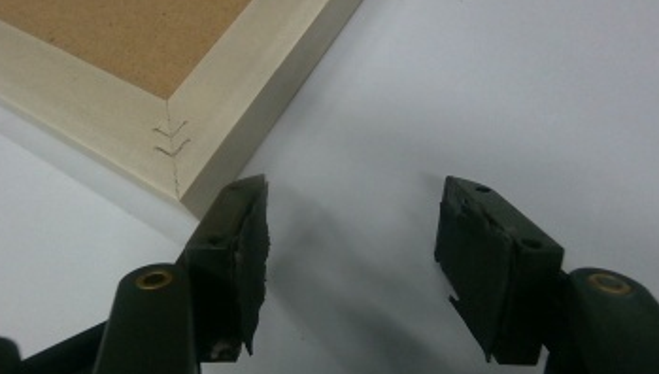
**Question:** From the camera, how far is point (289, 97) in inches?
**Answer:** 5.2

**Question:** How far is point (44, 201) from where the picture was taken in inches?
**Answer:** 4.9

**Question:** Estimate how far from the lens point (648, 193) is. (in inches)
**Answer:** 4.5

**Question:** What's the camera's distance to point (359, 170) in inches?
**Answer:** 4.8

